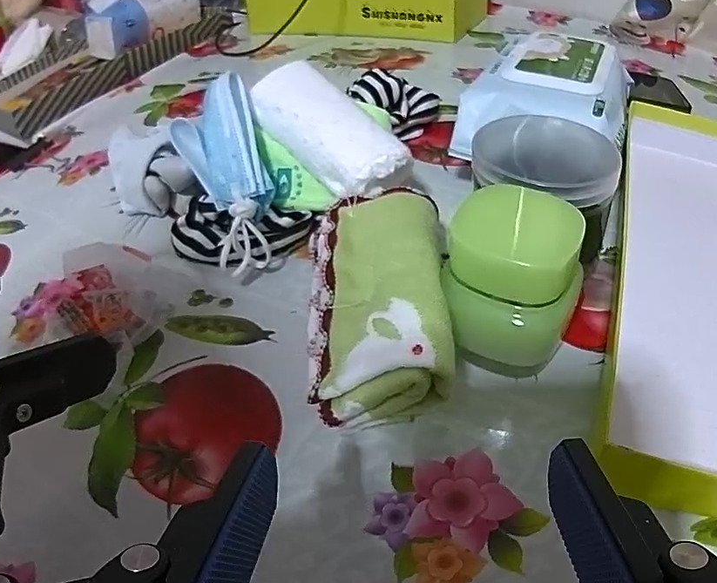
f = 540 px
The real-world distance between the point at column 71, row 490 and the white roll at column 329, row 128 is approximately 0.21 m.
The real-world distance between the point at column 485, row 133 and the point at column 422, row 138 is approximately 0.13 m.
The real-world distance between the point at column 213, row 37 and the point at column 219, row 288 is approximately 0.49 m.
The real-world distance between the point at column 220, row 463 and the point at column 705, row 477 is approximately 0.17 m.
